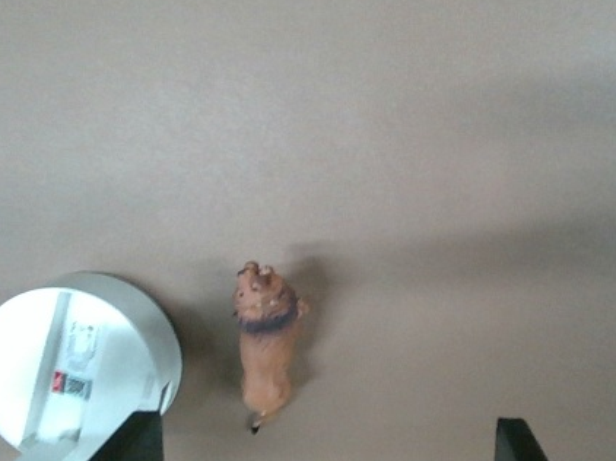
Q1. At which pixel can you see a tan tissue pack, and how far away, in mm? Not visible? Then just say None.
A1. None

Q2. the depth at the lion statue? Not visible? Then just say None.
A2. about 303 mm

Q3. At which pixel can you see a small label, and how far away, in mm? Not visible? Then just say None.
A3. (69,358), 341 mm

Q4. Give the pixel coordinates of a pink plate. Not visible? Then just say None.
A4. None

